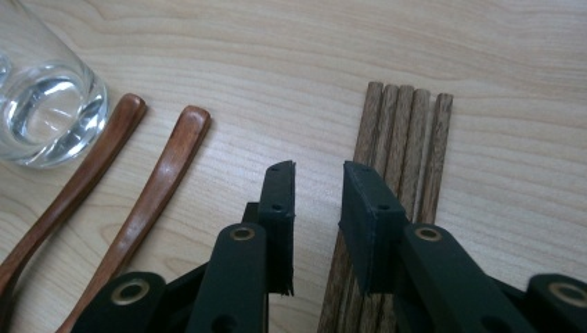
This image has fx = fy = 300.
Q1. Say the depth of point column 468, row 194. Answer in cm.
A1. Around 12.7cm.

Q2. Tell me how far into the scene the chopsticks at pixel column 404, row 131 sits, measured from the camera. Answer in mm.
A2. Around 134mm.

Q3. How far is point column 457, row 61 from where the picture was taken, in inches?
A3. Around 5.9in.

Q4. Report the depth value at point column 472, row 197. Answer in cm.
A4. Around 12.6cm.

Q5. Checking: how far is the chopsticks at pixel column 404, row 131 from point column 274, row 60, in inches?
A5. Around 3.2in.

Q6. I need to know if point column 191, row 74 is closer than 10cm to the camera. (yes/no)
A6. No.

